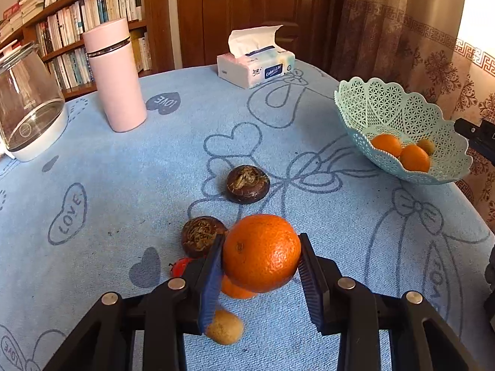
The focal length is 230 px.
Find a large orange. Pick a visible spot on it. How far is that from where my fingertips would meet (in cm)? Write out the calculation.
Where the fingertips would meet: pixel (261, 240), depth ≈ 13.1 cm
Large orange: pixel (262, 247), depth ≈ 9.5 cm
Forward = object depth - fingertip depth = 9.5 - 13.1 = -3.6 cm
Right of the fingertips ≈ 0.1 cm
Down from the fingertips ≈ -0.7 cm
Total distance = sqrt(forward^2 + right^2 + down^2) = sqrt((-3.6)^2 + 0.1^2 + (-0.7)^2) = 3.7 cm
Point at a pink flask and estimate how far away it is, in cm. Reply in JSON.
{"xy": [108, 46], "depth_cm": 20.1}
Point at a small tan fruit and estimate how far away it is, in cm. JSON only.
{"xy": [225, 330], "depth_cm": 12.5}
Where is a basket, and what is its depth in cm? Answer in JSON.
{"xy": [374, 107], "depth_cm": 33.2}
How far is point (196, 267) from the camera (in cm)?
8.6
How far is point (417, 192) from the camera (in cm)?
23.8
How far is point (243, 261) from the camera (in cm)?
9.4
